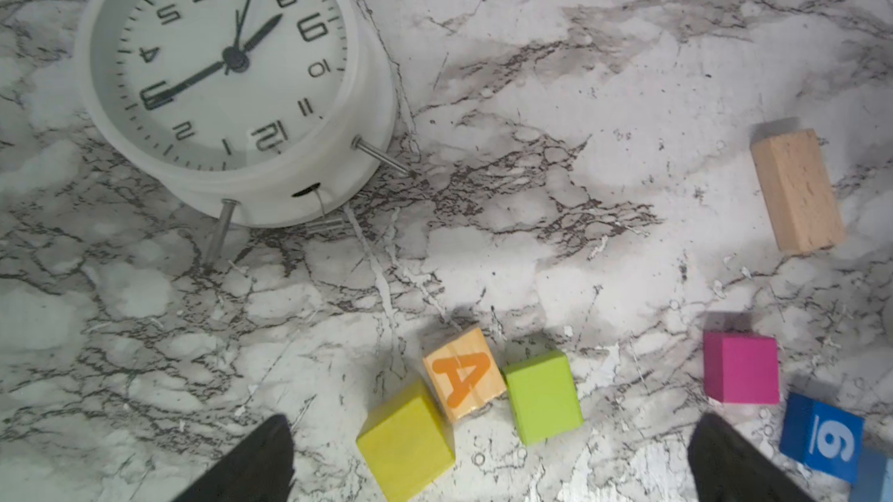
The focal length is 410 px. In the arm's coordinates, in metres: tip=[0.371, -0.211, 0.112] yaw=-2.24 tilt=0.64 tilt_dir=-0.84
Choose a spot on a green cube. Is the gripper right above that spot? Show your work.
Green cube: at (542, 390)
Going straight down, the gripper lands at: (458, 363)
Error right in the picture ≈ 0.039 m
Error up in the picture ≈ -0.012 m
Picture right, in the arm's axes = (cos(yaw), sin(yaw)) = (cos(-2.24), sin(-2.24)) = (-0.620, -0.784)
Picture up, in the arm's axes = (-sin(yaw), cos(yaw)) = (0.784, -0.620)
Move = error right · picture right + error up · picture up = 0.039 · (-0.620, -0.784) + (-0.012) · (0.784, -0.620) = (-0.034, -0.023) m
Goal = tip + move = (0.371, -0.211) + (-0.034, -0.023) = (0.337, -0.234) m
Length of the move = √((-0.034)² + (-0.023)²) = 0.041 m
Lined up (within 0.02 m)? 0.041 ≥ 0.02, so no
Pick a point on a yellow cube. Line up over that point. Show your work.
Yellow cube: at (405, 441)
Going straight down, the gripper lands at: (458, 363)
Error right in the picture ≈ -0.022 m
Error up in the picture ≈ -0.025 m
Picture right, in the arm's axes = (cos(yaw), sin(yaw)) = (cos(-2.24), sin(-2.24)) = (-0.620, -0.784)
Picture up, in the arm's axes = (-sin(yaw), cos(yaw)) = (0.784, -0.620)
Move = error right · picture right + error up · picture up = -0.022 · (-0.620, -0.784) + (-0.025) · (0.784, -0.620) = (-0.006, 0.033) m
Goal = tip + move = (0.371, -0.211) + (-0.006, 0.033) = (0.365, -0.178) m
Length of the move = √((-0.006)² + 0.033²) = 0.034 m
Lined up before the move (within 0.02 m)? 0.034 ≥ 0.02, so no
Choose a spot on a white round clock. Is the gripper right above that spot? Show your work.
White round clock: at (235, 72)
Going straight down, the gripper lands at: (458, 363)
Error right in the picture ≈ -0.092 m
Error up in the picture ≈ 0.112 m
Picture right, in the arm's axes = (cos(yaw), sin(yaw)) = (cos(-2.24), sin(-2.24)) = (-0.620, -0.784)
Picture up, in the arm's axes = (-sin(yaw), cos(yaw)) = (0.784, -0.620)
Move = error right · picture right + error up · picture up = -0.092 · (-0.620, -0.784) + 0.112 · (0.784, -0.620) = (0.145, 0.003) m
Goal = tip + move = (0.371, -0.211) + (0.145, 0.003) = (0.516, -0.208) m
Length of the move = √(0.145² + 0.003²) = 0.145 m
Lined up (within 0.02 m)? 0.145 ≥ 0.02, so no
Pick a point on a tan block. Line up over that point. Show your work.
Tan block: at (789, 160)
Going straight down, the gripper lands at: (458, 363)
Error right in the picture ≈ 0.175 m
Error up in the picture ≈ 0.094 m
Picture right, in the arm's axes = (cos(yaw), sin(yaw)) = (cos(-2.24), sin(-2.24)) = (-0.620, -0.784)
Picture up, in the arm's axes = (-sin(yaw), cos(yaw)) = (0.784, -0.620)
Move = error right · picture right + error up · picture up = 0.175 · (-0.620, -0.784) + 0.094 · (0.784, -0.620) = (-0.035, -0.195) m
Goal = tip + move = (0.371, -0.211) + (-0.035, -0.195) = (0.336, -0.406) m
Length of the move = √((-0.035)² + (-0.195)²) = 0.198 m
Lined up before the move (within 0.02 m)? 0.198 ≥ 0.02, so no
